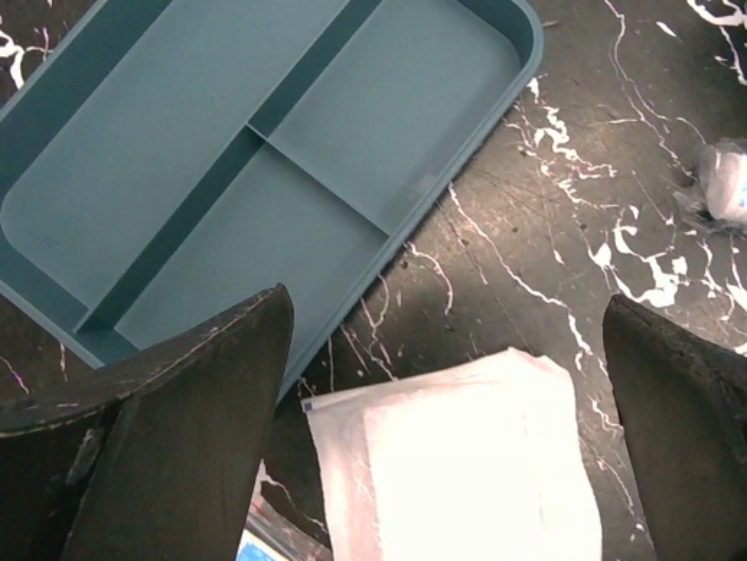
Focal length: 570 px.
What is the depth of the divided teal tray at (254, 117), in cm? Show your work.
Physical size ≈ 15.4 cm
Edge pixels: (90, 13), (394, 251)
Size in the image = √((394 − 90)² + (251 − 13)²) = 386 px
Distance from the camera = focal length × physical size ÷ size in the image = 570 × 15.4 ÷ 386 = 22.7 cm
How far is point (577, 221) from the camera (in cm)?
24.6
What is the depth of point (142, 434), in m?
0.080
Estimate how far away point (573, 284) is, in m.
0.243
